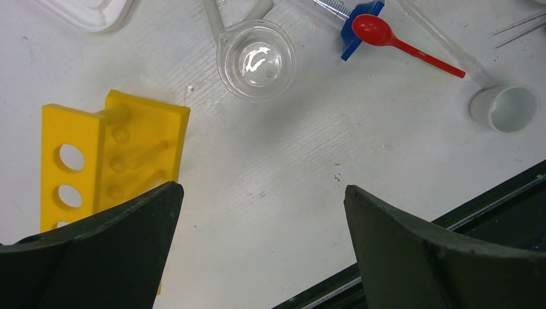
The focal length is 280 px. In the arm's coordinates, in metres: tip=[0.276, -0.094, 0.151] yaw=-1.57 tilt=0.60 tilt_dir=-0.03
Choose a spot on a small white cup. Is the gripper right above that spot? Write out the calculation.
Small white cup: pixel (505, 107)
Spot straight below the gripper: (265, 135)
Gap right in the image ≈ 0.232 m
Gap up in the image ≈ 0.031 m
Image right, in the arm's axes = (cos(yaw), sin(yaw)) = (cos(-1.57), sin(-1.57)) = (0.001, -1.000)
Image up, in the arm's axes = (-sin(yaw), cos(yaw)) = (1.000, 0.001)
Move = gap right · image right + gap up · image up = 0.232 · (0.001, -1.000) + 0.031 · (1.000, 0.001) = (0.031, -0.232) m
Target = tip + move = (0.276, -0.094) + (0.031, -0.232) = (0.307, -0.326) m
Length of the move = √(0.031² + (-0.232)²) = 0.234 m
Lined up (within 0.02 m)? 0.234 ≥ 0.02, so no
